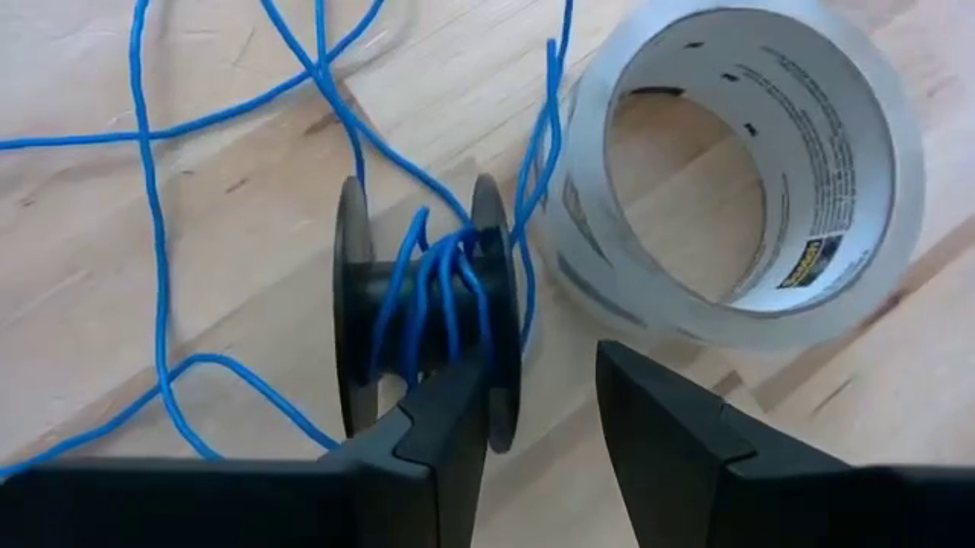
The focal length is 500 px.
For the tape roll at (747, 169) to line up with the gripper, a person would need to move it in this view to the left.
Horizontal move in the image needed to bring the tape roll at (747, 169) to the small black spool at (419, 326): left.
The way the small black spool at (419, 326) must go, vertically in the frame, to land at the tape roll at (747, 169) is up.
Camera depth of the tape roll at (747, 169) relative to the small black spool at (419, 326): farther.
